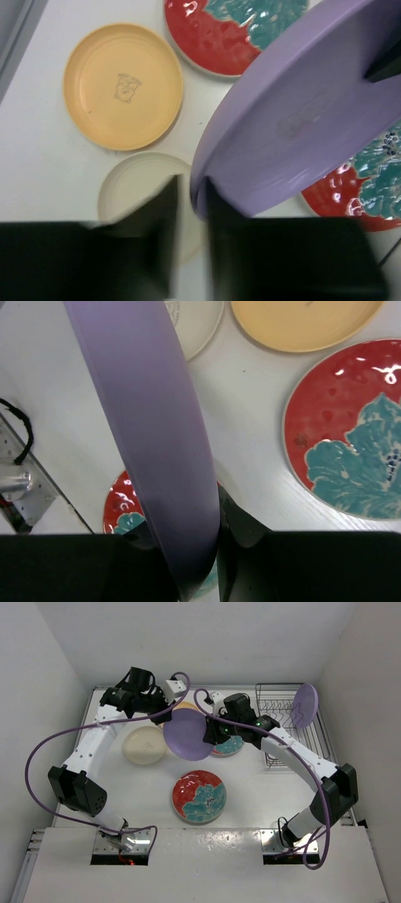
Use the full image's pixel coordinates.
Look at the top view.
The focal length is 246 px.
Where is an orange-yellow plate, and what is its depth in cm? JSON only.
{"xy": [122, 84], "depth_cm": 40.5}
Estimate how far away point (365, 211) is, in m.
0.37
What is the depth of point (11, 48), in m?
0.42
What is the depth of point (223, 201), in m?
0.10
